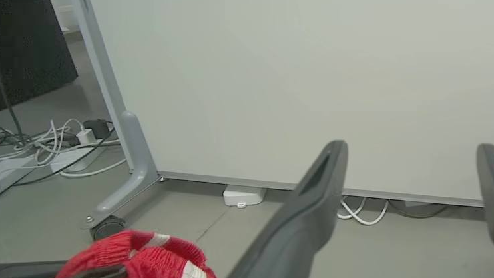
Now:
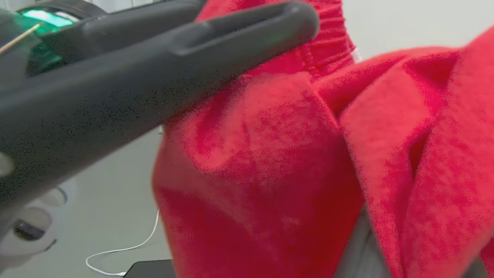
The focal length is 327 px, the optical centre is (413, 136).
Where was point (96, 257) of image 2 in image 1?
out of view
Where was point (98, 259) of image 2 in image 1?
out of view
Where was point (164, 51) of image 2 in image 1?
moved
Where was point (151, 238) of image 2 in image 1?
out of view
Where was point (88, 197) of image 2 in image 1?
out of view
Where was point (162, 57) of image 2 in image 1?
moved
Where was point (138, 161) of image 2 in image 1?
out of view
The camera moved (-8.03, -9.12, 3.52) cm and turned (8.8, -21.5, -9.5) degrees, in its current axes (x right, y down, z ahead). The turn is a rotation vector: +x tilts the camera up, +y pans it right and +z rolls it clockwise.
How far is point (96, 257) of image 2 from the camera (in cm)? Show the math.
Same point in image 1: out of view, so can't triangulate
Estimated depth ≈ 88.0 cm
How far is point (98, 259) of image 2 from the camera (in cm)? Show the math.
Same point in image 1: out of view, so can't triangulate
Estimated depth ≈ 86.9 cm
